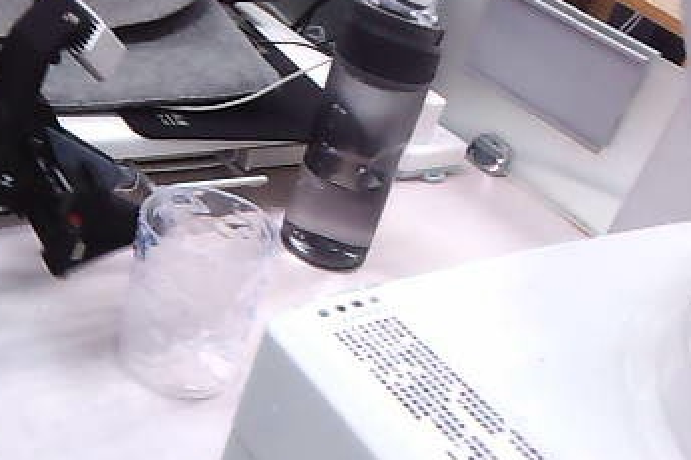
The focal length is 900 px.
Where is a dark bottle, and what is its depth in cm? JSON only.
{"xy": [387, 50], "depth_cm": 60.5}
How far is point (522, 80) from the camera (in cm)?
90.0
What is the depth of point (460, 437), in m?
0.225
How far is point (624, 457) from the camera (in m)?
0.231
